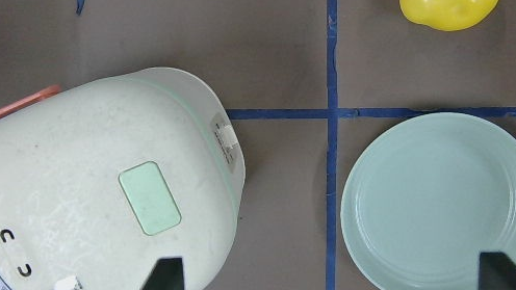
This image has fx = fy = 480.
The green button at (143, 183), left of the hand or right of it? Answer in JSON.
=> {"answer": "left"}
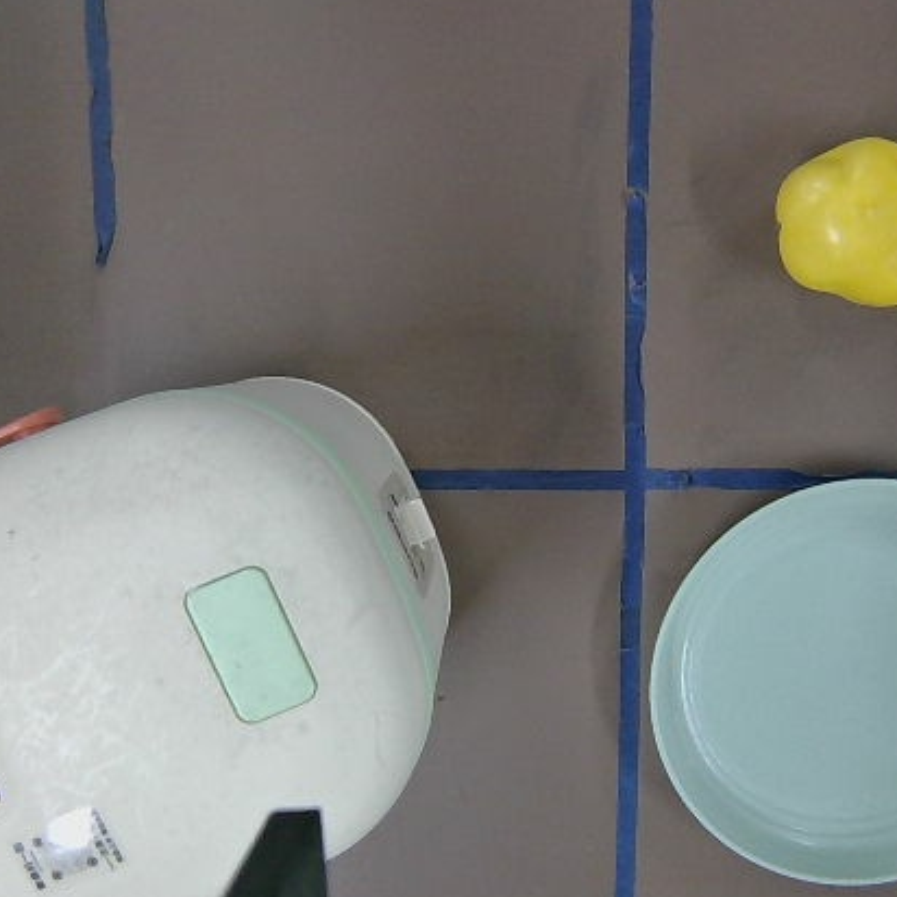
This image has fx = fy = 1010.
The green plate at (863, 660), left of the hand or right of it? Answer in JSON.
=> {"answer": "right"}
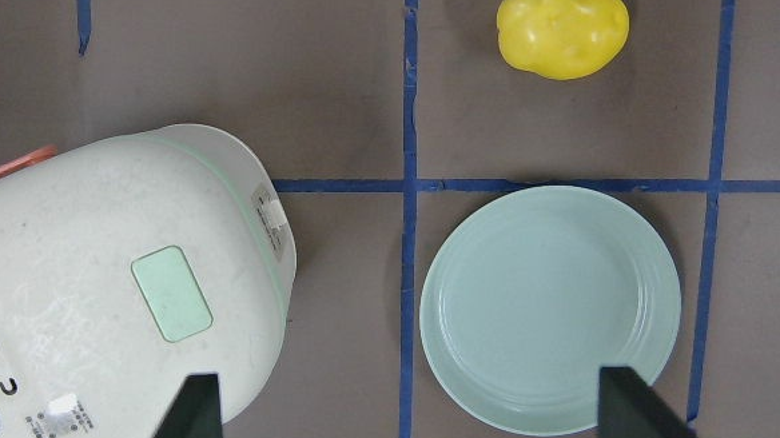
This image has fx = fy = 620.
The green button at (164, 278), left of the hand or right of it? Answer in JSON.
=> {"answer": "left"}
